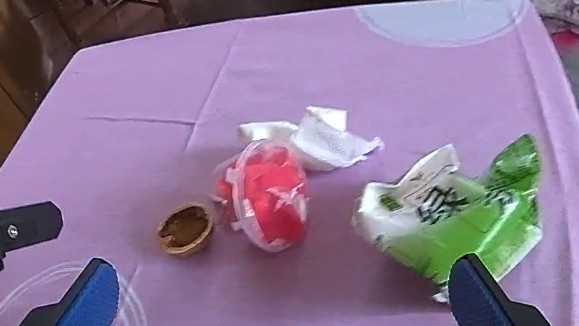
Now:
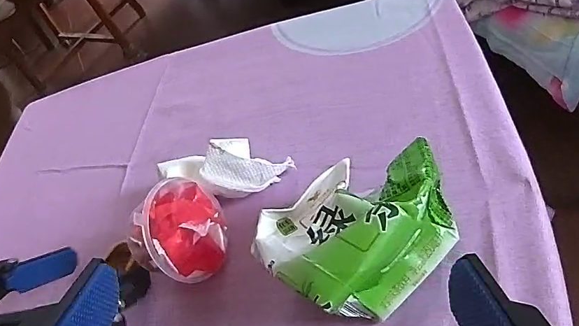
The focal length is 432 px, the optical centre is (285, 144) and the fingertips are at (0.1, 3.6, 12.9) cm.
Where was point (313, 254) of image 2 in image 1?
[430, 231]
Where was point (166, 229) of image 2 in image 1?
[255, 191]
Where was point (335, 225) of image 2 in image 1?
[447, 206]
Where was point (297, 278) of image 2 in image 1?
[413, 254]
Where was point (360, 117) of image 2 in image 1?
[446, 108]
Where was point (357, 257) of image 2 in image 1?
[476, 238]
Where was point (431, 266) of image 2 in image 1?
[516, 260]
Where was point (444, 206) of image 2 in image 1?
[533, 204]
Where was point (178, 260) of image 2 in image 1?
[264, 225]
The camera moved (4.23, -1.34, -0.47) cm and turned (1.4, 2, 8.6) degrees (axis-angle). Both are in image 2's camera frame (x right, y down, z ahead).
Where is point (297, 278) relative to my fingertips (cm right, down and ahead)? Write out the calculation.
In image 1: (413, 254)
Lens distortion: small
Corrected for the turn = (413, 254) rotated by (-1.4, -2, -8.6) degrees = (413, 245)
Shift in x = 413 - 297 = 116 px
Pixels from centre = 413 - 285 = 128 px
Depth = (focal length · move right - pixels from centre · move ahead) / shift = (432 · 4.23 - 128 · (-0.47)) / 116 = (1827.36 - (-60.16)) / 116 = 1887.52 / 116 = 16.3 cm
Right of the camera ≈ 0.5 cm
Down from the camera ≈ 5.3 cm
Offset = (right, down, depth) - fingertips = (0.5, 5.3, 16.3) - (0.1, 3.6, 12.9) = (0.4, 1.7, 3.4) cm
Between the fingers? no
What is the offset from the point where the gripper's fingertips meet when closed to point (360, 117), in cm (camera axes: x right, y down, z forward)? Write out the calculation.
In image 1: (446, 108)
Lens distortion: too large to triangulate
Depth ≈ 26.8 cm
Right of the camera = (x - centre x) · depth / focal length = (360 - 285) · 26.8 / 432 = 4.7 cm
Down from the camera = (y - centre y) · depth / focal length = (117 - 144) · 26.8 / 432 = -1.7 cm
Offset = (right, down, depth) - fingertips = (4.7, -1.7, 26.8) - (0.1, 3.6, 12.9) = (4.6, -5.3, 13.9) cm
Between the fingers? no
